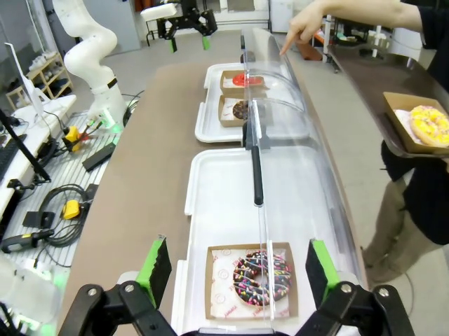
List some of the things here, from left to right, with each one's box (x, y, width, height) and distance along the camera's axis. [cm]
white monitor: [4, 43, 51, 82]; 84.7 cm
wooden rack: [6, 52, 67, 59]; 242.6 cm
white plastic tray: [172, 147, 172, 188]; 52.6 cm
white plastic tray: [195, 63, 114, 80]; 69.5 cm
cardboard donut box: [205, 242, 94, 77]; 36.4 cm
cardboard donut box: [218, 92, 49, 35]; 67.5 cm
cardboard donut box: [220, 70, 46, 24]; 87.2 cm
chocolate sprinkle donut: [233, 251, 58, 55]; 36.7 cm
chocolate sprinkle donut: [233, 100, 15, 20]; 70.1 cm
red frosted donut: [233, 73, 29, 14]; 80.6 cm
clear plastic display cover: [242, 29, 120, 306]; 51.5 cm
cardboard donut box: [384, 92, 65, 63]; 38.5 cm
yellow frosted donut: [410, 106, 39, 41]; 33.1 cm

